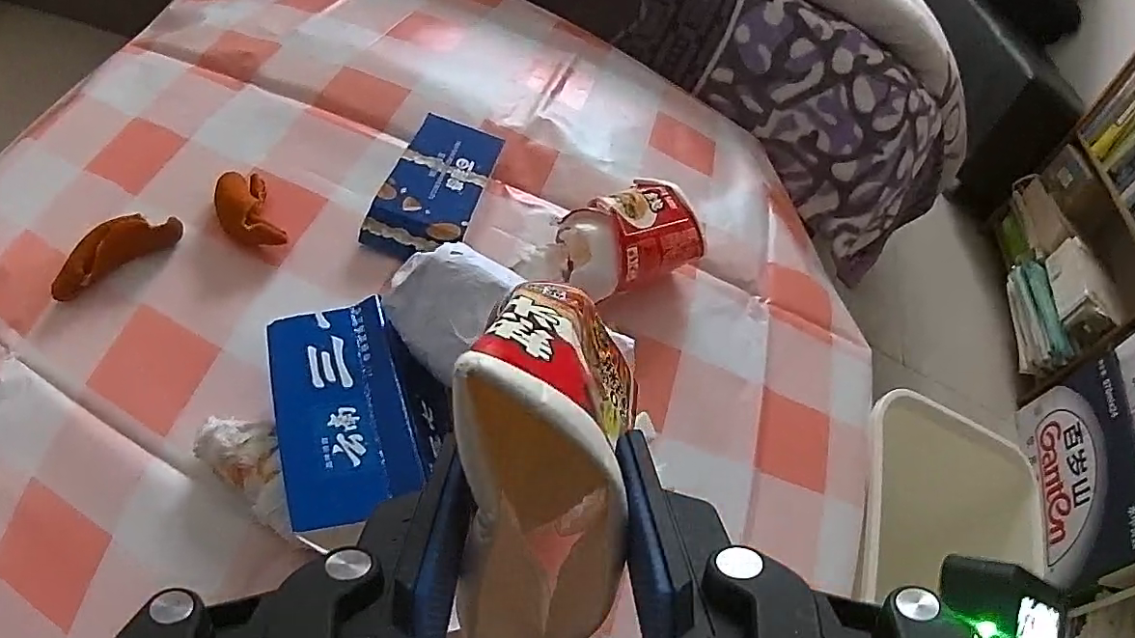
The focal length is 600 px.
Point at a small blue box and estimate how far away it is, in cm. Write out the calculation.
Location: (431, 190)
Edges: (390, 173), (474, 211)
Size in the image = √((474 − 390)² + (211 − 173)²) = 92 px
True size ≈ 5.6 cm
Depth = focal length × true size ÷ size in the image = 600 × 5.6 ÷ 92 = 36.5 cm
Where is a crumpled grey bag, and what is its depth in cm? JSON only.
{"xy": [441, 296], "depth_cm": 24.8}
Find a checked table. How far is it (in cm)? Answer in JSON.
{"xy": [74, 422], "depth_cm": 22.6}
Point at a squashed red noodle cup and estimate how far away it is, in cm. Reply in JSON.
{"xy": [547, 441], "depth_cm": 9.0}
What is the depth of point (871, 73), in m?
0.516
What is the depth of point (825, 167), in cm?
55.1
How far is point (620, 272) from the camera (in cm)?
31.1
